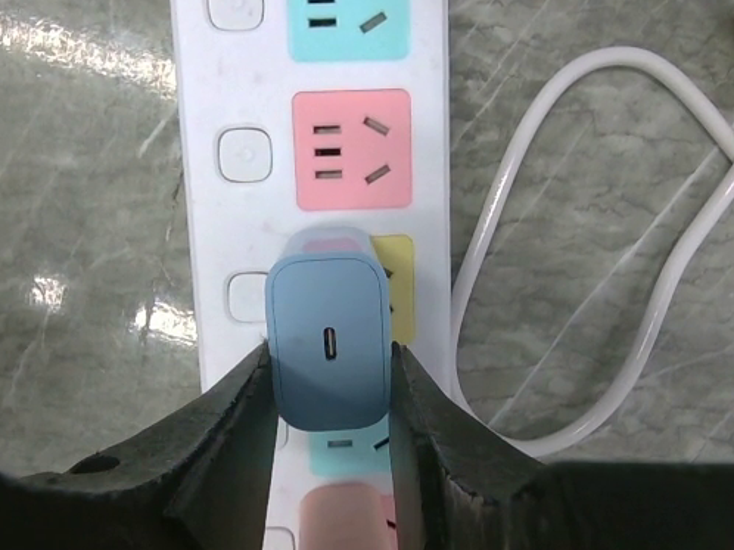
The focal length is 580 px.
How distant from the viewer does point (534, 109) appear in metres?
0.20

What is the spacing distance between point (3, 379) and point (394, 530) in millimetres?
146

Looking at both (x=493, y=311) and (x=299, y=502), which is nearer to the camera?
(x=299, y=502)

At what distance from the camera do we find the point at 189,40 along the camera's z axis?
6.33 inches

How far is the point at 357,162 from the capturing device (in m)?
0.17

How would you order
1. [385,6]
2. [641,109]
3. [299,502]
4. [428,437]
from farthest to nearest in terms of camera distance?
[641,109], [299,502], [385,6], [428,437]

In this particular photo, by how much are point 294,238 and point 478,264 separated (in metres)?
0.08

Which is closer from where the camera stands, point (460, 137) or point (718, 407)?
point (460, 137)

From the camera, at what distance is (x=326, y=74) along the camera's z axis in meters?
0.17

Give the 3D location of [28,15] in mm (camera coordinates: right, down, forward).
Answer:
(-109, -83, 184)

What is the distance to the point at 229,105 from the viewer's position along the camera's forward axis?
164mm

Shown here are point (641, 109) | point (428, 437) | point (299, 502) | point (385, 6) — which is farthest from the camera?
point (641, 109)

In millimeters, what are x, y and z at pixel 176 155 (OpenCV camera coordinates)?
(-64, -40, 193)

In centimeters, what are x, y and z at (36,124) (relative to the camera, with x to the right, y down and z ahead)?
(-11.0, -5.0, 18.9)

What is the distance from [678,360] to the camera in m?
0.22

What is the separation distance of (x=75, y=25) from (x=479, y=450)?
0.18 metres

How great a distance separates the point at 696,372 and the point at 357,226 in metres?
0.15

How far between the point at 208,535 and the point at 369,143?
0.12m

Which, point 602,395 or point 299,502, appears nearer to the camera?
point 299,502

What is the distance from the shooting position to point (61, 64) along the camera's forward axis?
0.19 metres

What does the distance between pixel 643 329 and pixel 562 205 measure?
5.5 centimetres

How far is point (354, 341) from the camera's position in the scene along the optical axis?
13.0 cm

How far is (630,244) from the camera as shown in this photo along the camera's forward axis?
0.691 ft
